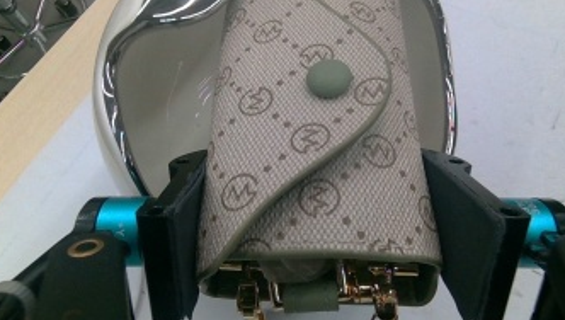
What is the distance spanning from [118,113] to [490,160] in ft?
0.62

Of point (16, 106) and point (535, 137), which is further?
point (16, 106)

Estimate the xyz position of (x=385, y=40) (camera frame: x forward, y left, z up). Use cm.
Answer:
(9.5, -2.6, 3.0)

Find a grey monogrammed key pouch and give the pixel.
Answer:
[317,140]

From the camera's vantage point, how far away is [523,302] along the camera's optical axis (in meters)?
0.17

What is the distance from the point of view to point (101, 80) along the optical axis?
113 mm

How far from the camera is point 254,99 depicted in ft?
0.27

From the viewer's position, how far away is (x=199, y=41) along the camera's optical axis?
0.14m

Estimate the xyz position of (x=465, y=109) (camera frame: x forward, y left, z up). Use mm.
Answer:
(218, -108, 29)

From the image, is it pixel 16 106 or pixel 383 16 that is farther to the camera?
pixel 16 106

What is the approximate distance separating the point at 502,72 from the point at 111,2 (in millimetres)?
293

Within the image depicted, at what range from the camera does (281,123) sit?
3.12 inches

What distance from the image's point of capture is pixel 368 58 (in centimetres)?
8.5

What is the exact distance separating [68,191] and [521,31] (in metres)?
0.30

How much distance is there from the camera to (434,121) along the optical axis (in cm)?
13.7

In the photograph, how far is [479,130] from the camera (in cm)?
21.1

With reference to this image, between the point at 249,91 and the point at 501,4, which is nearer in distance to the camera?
the point at 249,91
